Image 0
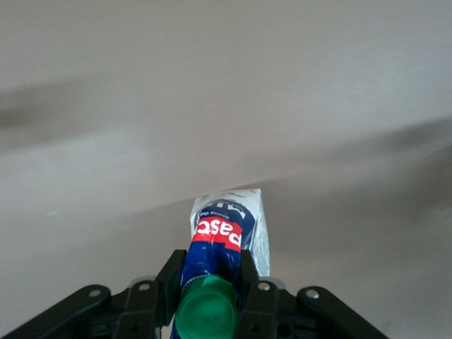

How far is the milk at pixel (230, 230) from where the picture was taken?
0.170 m, roughly.

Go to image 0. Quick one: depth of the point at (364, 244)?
That's 0.392 m.

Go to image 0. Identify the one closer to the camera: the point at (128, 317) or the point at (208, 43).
Closer: the point at (128, 317)

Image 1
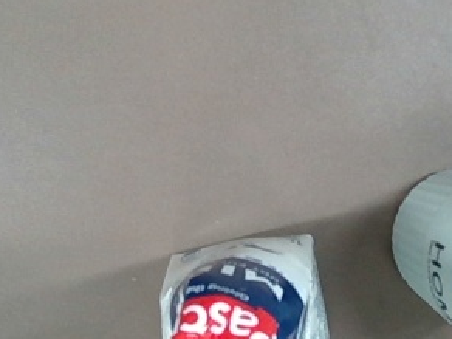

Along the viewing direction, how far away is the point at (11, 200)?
Roughly 0.318 m from the viewpoint.

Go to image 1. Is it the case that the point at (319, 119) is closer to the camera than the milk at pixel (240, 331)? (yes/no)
no

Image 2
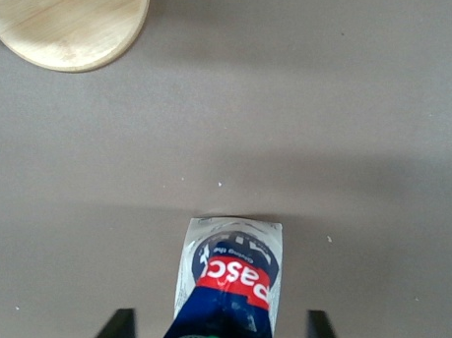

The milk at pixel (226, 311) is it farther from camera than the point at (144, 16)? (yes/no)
no

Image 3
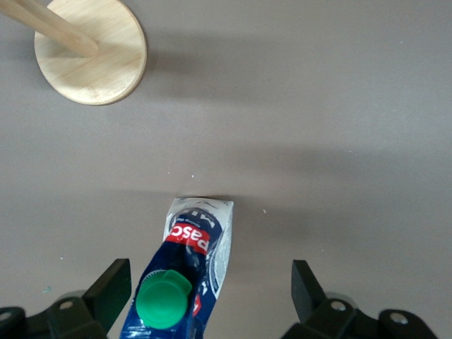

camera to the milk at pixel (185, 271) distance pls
The depth is 0.171 m.

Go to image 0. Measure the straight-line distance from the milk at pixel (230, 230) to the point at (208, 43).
roughly 0.283 m

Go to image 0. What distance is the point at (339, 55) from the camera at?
Its depth is about 0.371 m.

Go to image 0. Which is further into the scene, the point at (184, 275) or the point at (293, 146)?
The point at (293, 146).

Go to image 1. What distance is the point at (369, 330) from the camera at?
Roughly 0.321 m from the viewpoint.

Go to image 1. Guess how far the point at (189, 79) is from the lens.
Maybe 0.315 m.

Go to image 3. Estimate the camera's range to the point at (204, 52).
Its depth is about 0.323 m.

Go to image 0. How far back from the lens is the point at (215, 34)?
Looks like 0.361 m.

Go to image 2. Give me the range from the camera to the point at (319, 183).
I'd say 0.309 m.

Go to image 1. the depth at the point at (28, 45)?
Looks like 0.314 m.

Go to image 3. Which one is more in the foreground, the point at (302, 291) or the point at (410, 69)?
The point at (302, 291), it seems.

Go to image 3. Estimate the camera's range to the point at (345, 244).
That's 0.362 m.

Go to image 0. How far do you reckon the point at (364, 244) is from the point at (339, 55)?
Roughly 0.266 m.

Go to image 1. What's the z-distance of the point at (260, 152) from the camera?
It's about 0.317 m away.

